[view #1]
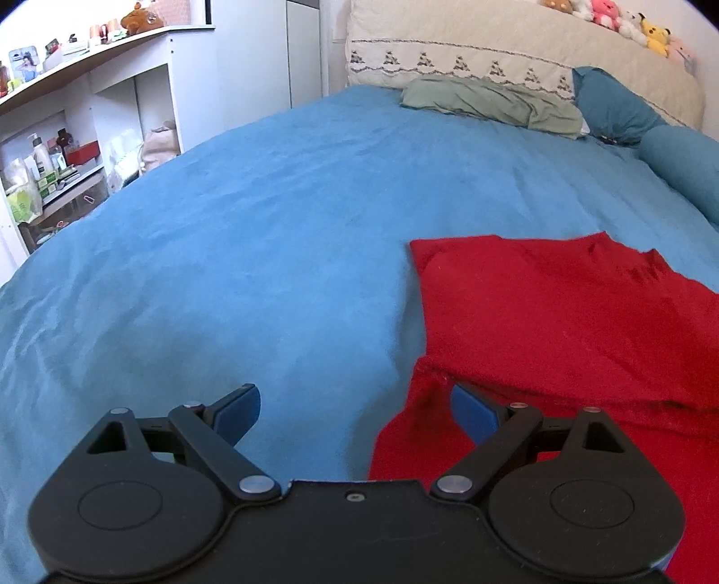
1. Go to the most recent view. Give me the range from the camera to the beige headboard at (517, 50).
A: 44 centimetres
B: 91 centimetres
B: 91 centimetres
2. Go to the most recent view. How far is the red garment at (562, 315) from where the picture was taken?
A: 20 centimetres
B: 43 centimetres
A: 20 centimetres
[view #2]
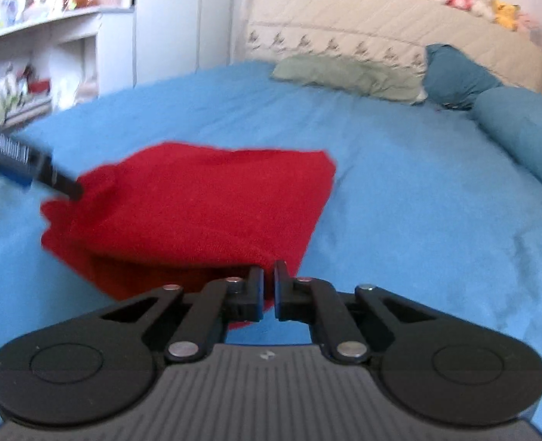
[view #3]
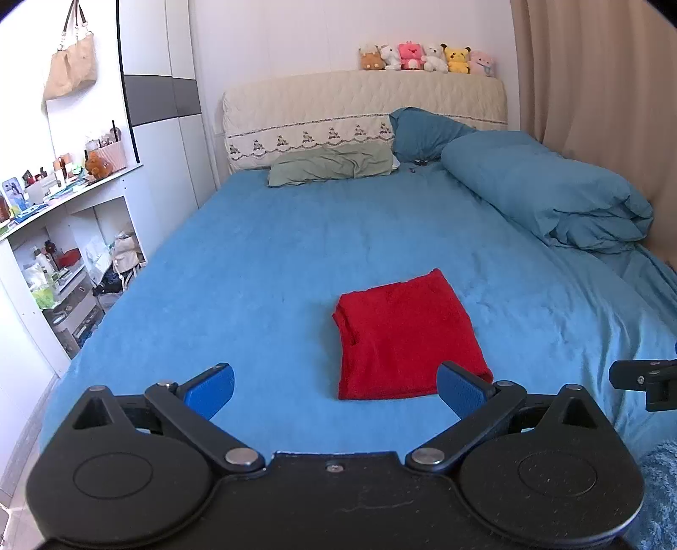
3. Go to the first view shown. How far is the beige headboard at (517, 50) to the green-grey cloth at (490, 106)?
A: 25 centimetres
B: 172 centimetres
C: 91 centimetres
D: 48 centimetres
D: 48 centimetres
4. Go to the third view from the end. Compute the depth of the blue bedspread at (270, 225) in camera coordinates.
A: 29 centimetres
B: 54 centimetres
A: 29 centimetres
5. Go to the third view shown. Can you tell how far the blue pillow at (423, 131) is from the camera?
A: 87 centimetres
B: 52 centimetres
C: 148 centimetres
C: 148 centimetres
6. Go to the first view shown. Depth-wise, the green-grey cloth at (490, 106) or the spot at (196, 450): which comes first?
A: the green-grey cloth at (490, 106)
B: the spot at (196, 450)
B: the spot at (196, 450)
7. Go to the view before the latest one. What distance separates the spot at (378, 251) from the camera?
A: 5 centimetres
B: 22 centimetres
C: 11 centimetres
B: 22 centimetres
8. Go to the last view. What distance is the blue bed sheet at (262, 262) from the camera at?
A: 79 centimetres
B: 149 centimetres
A: 79 centimetres
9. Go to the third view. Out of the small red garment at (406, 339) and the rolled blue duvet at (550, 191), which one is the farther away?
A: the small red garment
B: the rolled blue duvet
B: the rolled blue duvet
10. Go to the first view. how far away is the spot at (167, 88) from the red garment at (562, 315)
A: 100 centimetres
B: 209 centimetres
A: 100 centimetres
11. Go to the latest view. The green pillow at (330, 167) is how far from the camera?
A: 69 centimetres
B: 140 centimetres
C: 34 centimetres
B: 140 centimetres
